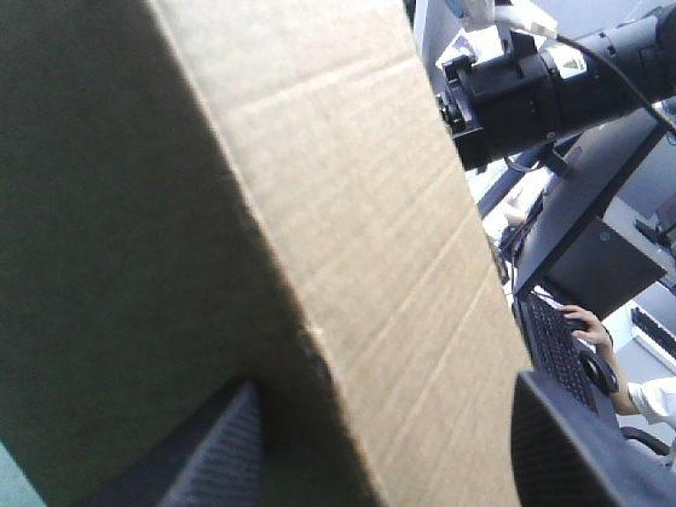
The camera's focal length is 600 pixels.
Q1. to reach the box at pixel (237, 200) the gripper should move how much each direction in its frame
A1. Left: 27 millimetres; up: 45 millimetres; forward: 0 millimetres.

